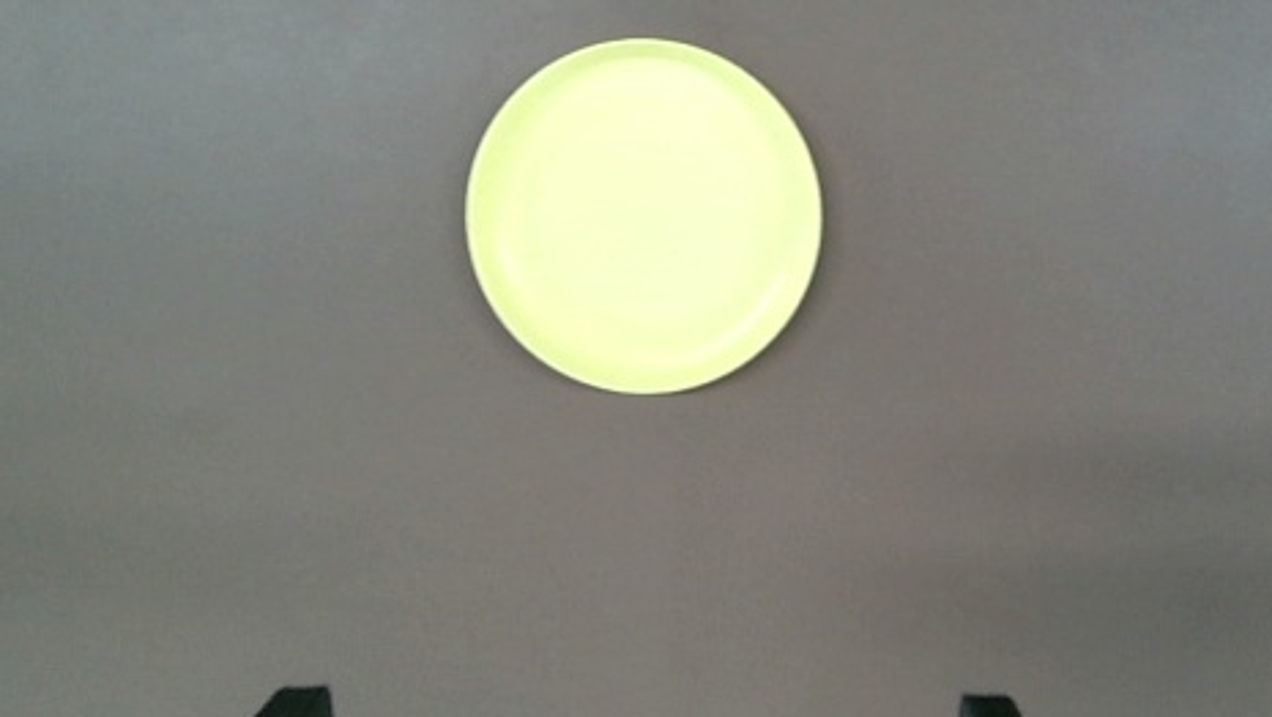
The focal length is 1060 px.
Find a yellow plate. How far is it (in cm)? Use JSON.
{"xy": [641, 184], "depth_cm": 56.6}
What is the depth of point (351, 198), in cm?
57.3
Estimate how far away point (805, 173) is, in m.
0.557
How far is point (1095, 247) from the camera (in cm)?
57.2
